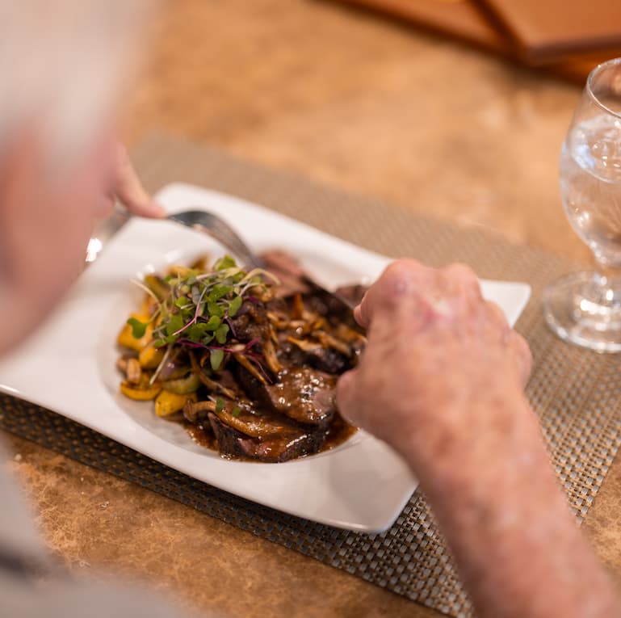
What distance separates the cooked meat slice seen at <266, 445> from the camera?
approximately 0.724 meters
